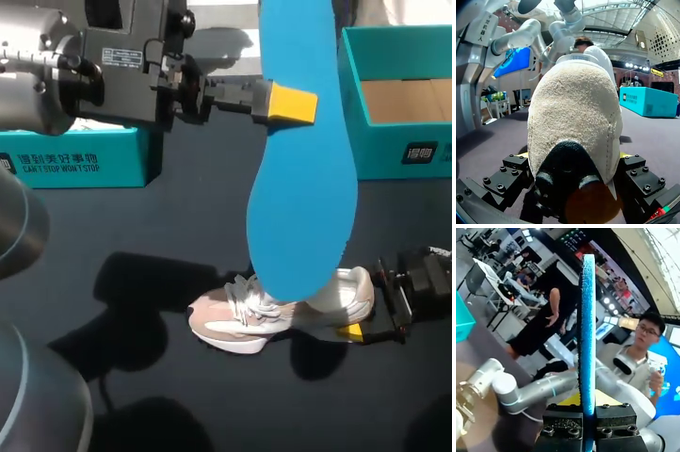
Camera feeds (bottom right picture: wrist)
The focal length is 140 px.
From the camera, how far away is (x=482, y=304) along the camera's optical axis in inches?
99.65

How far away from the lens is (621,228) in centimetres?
384.9

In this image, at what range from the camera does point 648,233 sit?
350.5 cm

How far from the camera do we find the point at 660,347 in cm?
114.8

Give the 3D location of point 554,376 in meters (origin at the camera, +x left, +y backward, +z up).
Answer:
(0.064, -0.630, -0.166)

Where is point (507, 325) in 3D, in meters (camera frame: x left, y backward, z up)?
(1.121, -2.416, 0.257)

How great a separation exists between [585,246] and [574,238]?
2.118 feet

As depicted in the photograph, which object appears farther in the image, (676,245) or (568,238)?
(568,238)

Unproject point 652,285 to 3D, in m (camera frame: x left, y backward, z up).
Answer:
(-3.430, -4.714, 2.244)

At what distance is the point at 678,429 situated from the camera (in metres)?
0.295

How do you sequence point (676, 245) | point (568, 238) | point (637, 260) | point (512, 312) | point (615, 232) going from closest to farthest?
point (512, 312) < point (676, 245) < point (615, 232) < point (637, 260) < point (568, 238)

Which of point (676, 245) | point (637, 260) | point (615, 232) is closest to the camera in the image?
point (676, 245)

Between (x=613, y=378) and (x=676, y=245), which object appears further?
(x=676, y=245)

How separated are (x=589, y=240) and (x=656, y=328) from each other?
20.510 feet

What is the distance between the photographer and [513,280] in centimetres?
315.8

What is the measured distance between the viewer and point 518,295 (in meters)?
2.313

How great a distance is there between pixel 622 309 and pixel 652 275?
2.086 m

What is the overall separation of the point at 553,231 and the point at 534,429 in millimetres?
7032

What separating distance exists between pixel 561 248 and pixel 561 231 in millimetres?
900

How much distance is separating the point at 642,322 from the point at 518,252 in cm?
637.2

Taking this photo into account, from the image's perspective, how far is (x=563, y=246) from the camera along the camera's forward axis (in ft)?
17.545

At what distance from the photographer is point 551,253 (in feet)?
17.999
